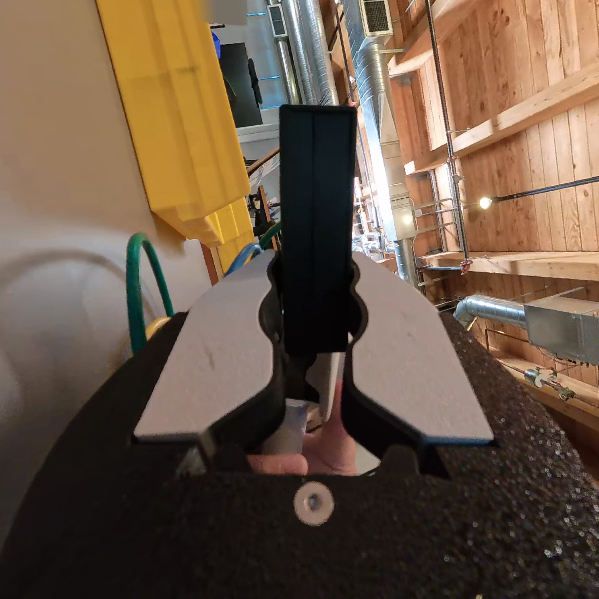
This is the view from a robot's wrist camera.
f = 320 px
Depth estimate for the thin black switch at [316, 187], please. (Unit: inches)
Depth: 4.0in.
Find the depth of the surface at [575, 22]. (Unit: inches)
Depth: 82.9in.
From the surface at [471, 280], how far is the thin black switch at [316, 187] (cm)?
446.3cm or so.
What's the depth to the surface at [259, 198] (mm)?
Roughly 3089mm.
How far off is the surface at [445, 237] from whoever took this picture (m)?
4.279m, roughly.
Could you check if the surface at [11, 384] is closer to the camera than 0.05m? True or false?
false
